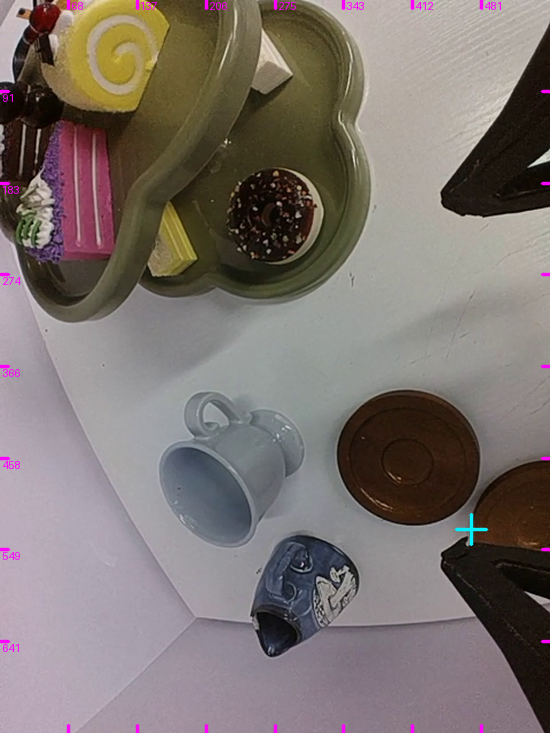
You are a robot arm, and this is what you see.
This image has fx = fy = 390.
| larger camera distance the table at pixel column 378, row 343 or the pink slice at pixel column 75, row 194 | The table. |
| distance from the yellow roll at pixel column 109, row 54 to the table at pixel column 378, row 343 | 239 mm. |
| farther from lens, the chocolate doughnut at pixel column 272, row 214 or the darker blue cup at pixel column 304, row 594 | The darker blue cup. |
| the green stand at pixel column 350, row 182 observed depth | 231 mm. |
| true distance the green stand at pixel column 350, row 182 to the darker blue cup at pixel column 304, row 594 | 319 mm. |
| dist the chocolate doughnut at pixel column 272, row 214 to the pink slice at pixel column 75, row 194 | 132 mm. |
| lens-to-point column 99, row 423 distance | 480 mm. |
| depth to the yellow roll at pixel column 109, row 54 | 122 mm. |
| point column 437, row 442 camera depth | 258 mm. |
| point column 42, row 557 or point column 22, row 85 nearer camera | Point column 22, row 85. |
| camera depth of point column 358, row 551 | 328 mm. |
